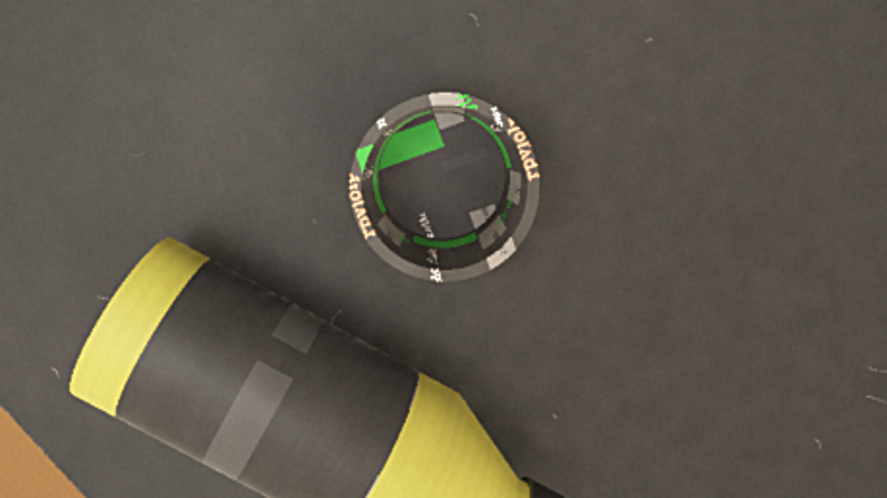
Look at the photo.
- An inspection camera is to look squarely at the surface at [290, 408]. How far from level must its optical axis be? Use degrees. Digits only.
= 70
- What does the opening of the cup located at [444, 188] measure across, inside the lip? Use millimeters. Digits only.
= 48
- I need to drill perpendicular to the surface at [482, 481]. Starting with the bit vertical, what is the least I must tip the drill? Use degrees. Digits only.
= 48
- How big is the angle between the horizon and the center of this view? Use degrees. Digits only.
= 80
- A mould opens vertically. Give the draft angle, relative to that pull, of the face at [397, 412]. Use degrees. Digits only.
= 41
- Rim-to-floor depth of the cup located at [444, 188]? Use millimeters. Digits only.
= 42
